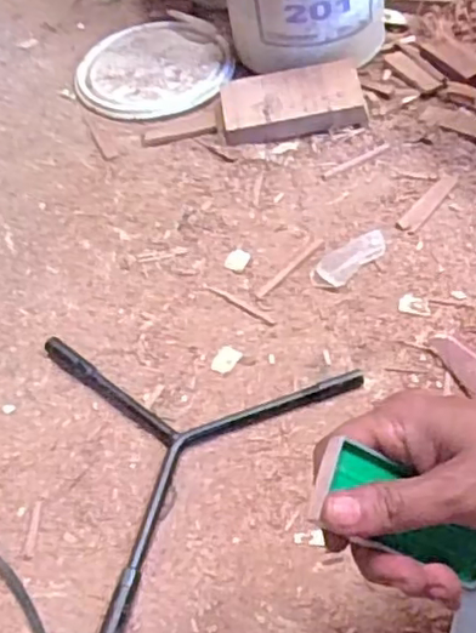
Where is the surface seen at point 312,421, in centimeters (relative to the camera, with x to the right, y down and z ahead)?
(5.6, 7.8, 55.5)

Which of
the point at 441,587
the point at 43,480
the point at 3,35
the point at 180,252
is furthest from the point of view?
the point at 3,35

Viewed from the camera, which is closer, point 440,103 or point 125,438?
point 125,438

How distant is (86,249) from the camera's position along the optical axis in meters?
0.70

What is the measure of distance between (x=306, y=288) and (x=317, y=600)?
0.26 meters

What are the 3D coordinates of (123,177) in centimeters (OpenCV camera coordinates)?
(-11.5, -14.1, 75.2)

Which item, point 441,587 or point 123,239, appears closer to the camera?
point 441,587

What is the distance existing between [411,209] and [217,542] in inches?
13.63

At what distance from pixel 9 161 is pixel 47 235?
126 mm

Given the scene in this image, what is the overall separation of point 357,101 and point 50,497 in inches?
18.80

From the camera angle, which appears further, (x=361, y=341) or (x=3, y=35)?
(x=3, y=35)

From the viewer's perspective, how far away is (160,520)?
523mm

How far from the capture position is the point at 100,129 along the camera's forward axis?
2.653ft

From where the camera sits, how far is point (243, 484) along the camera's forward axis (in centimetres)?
53.2

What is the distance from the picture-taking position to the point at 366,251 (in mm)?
649

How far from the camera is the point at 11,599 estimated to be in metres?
0.51

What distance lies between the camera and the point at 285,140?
0.75 meters

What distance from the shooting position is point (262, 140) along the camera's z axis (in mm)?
750

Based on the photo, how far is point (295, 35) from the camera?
0.77 metres

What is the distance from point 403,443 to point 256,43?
0.57 metres

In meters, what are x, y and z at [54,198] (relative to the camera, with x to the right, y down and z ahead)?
(-0.182, -0.119, 0.748)

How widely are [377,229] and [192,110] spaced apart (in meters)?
0.27

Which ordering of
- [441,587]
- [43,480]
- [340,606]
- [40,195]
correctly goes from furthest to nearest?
[40,195] > [43,480] > [340,606] > [441,587]
